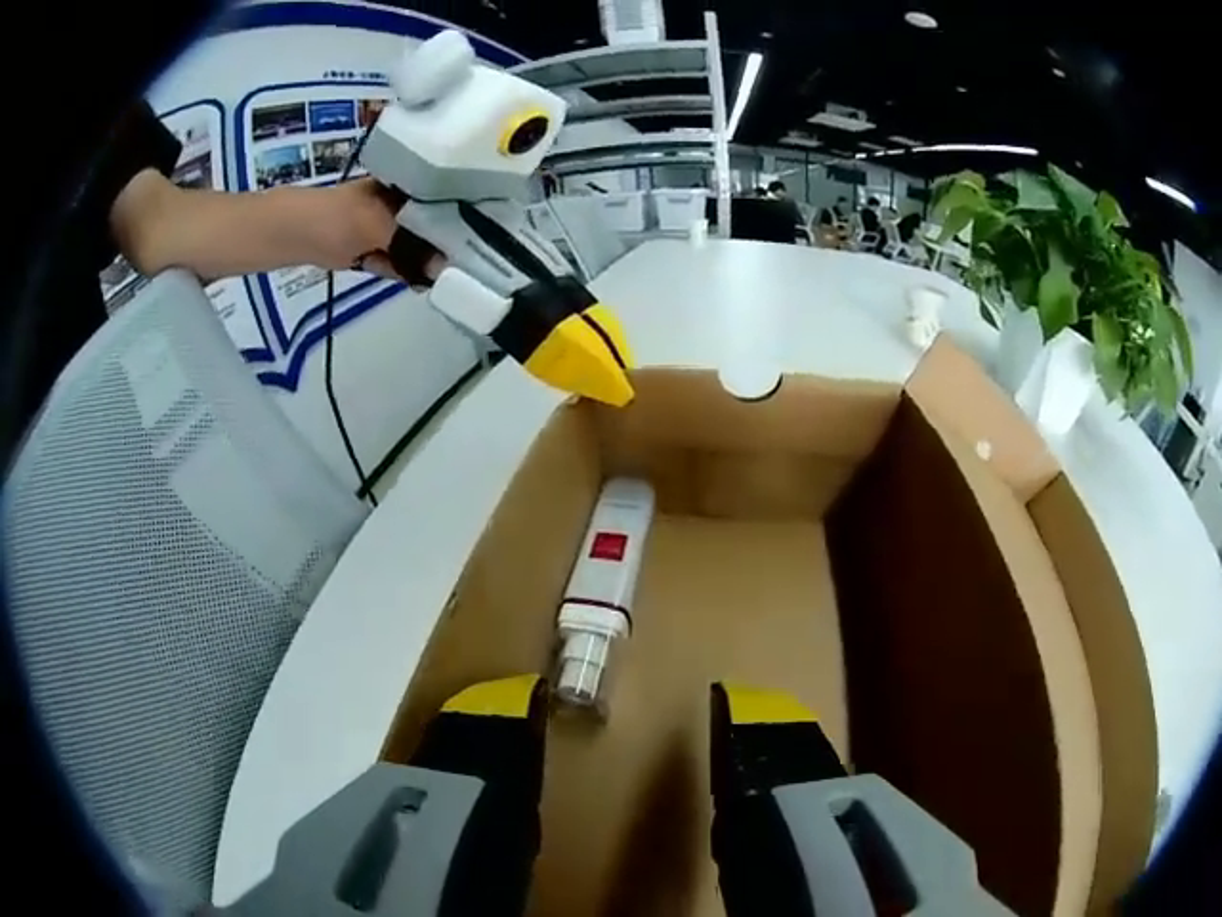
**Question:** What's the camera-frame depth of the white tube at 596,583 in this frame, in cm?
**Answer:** 16.3 centimetres.

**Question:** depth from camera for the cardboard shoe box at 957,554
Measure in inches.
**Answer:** 4.0 inches.

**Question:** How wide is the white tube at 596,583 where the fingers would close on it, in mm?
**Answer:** 28 millimetres.

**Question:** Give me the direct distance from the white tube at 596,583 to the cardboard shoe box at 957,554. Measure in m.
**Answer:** 0.139 metres.

